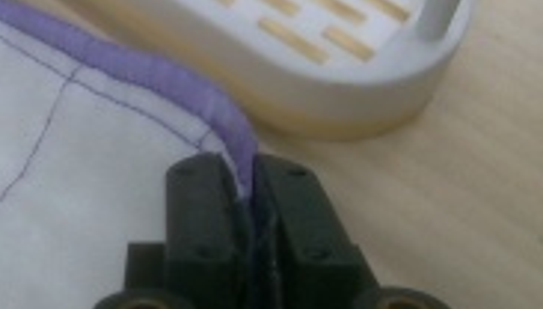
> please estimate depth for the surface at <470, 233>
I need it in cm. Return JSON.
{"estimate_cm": 16.6}
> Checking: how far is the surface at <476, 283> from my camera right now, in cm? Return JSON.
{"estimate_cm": 15.9}
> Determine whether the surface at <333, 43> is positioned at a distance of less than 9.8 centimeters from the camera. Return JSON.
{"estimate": false}
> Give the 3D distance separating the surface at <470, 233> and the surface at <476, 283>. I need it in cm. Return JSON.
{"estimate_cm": 1.3}
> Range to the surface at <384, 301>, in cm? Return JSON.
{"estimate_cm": 7.4}
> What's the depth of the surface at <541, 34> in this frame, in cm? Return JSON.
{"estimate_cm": 20.3}
